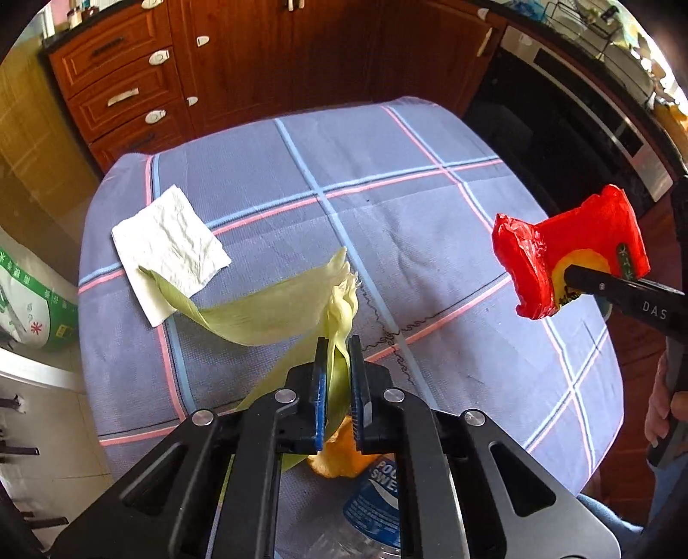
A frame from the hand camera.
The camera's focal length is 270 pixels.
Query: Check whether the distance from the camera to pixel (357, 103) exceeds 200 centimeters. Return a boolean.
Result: false
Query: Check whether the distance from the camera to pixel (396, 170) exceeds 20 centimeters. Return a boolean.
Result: true
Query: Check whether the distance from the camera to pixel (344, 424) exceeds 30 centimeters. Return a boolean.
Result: false
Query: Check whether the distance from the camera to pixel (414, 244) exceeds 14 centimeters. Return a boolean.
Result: true
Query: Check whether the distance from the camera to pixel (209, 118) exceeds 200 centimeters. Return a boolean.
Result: false
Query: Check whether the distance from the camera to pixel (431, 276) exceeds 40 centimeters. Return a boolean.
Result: false
